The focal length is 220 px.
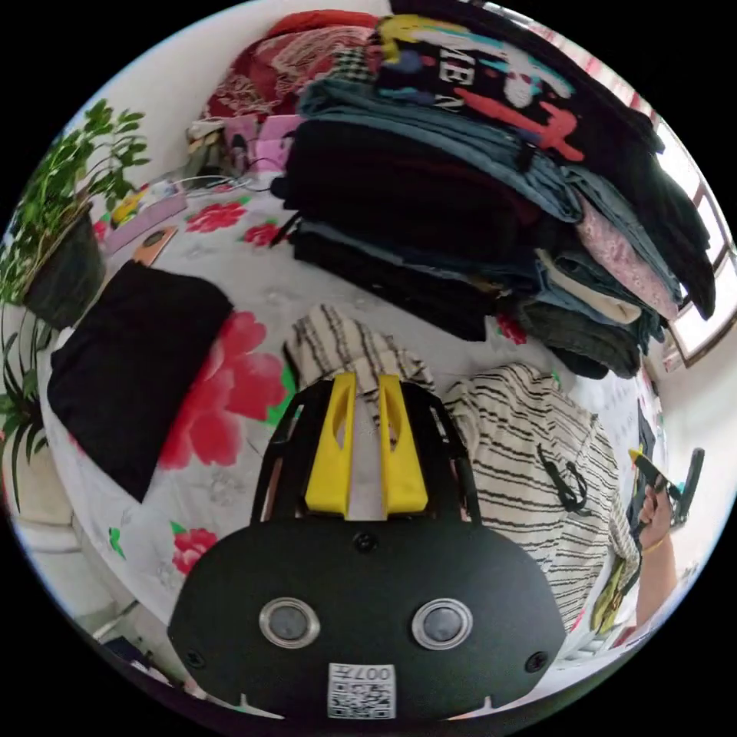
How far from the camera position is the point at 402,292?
0.26 meters

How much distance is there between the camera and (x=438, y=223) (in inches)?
7.05

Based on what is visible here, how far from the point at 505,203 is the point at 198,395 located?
35.1 centimetres

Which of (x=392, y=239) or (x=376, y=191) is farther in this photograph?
(x=392, y=239)

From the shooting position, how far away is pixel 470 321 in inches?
10.36

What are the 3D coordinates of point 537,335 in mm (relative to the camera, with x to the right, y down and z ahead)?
(282, -65, 296)

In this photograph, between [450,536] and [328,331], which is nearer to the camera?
[450,536]

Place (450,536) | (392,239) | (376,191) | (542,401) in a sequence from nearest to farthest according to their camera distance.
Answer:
(450,536)
(376,191)
(392,239)
(542,401)

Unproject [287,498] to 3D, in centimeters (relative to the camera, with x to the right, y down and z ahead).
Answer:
(-2.7, 4.0, 6.0)

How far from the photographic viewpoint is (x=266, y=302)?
0.752ft

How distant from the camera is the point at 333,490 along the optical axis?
64 millimetres

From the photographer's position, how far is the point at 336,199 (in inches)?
7.06

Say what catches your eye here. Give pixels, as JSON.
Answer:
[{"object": "folded black garment", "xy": [130, 360]}, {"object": "potted plant", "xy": [54, 207]}]

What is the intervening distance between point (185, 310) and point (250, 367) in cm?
10.4

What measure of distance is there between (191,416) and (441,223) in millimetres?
307

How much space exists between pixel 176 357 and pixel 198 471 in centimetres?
11.2

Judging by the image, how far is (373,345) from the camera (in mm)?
202

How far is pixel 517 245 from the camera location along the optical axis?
0.19 metres
